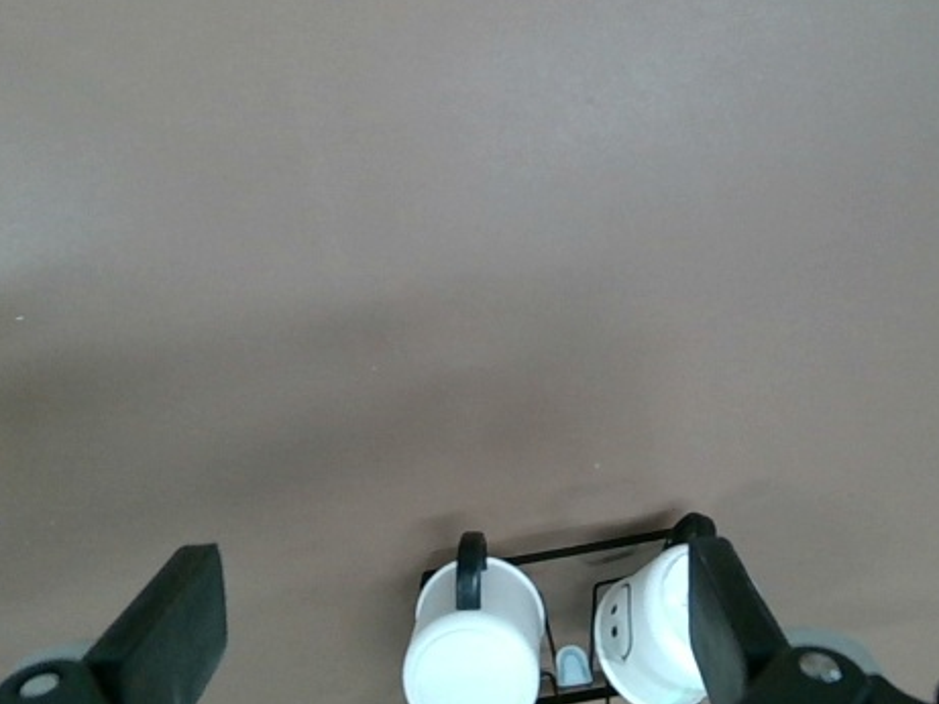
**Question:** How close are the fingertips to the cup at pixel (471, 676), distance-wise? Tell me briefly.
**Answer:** I estimate 39.6 centimeters.

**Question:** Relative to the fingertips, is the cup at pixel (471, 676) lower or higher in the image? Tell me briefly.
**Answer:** In the image, the cup at pixel (471, 676) appears lower than the fingertips.

